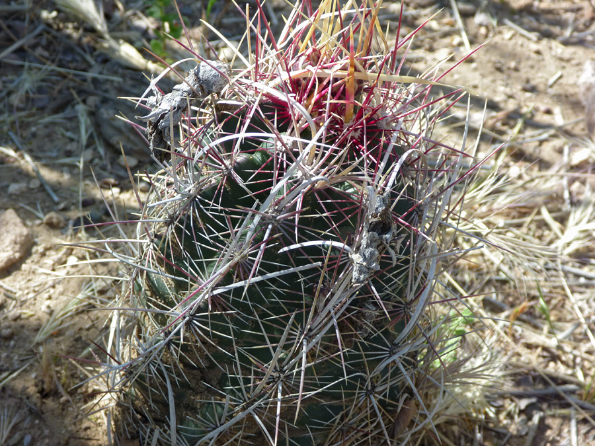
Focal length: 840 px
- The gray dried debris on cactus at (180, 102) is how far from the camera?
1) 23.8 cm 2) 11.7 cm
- 1) 23.8 cm
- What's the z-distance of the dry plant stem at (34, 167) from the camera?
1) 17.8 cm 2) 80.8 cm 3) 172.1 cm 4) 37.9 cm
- 4) 37.9 cm
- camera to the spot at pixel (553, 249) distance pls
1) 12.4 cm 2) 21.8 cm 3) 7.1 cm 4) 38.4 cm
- 4) 38.4 cm
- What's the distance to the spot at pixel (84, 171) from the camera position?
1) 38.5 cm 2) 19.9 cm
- 1) 38.5 cm
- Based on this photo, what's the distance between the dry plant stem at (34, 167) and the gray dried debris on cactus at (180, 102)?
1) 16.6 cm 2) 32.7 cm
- 1) 16.6 cm
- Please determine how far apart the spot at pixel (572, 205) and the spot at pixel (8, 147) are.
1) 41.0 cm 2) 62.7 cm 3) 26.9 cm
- 3) 26.9 cm
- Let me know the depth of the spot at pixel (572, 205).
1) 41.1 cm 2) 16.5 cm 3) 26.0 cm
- 1) 41.1 cm
